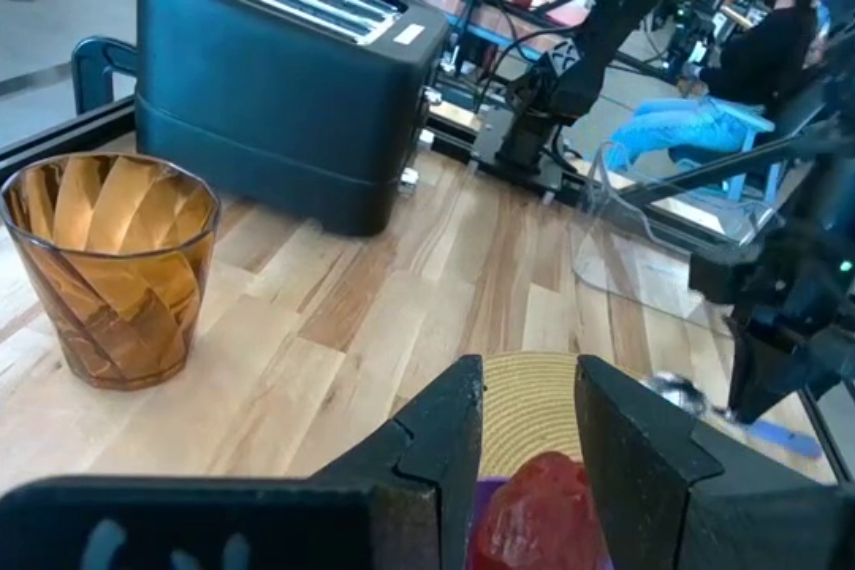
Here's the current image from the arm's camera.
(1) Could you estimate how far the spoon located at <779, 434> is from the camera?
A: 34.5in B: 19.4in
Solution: B
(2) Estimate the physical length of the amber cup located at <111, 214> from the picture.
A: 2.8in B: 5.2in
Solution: B
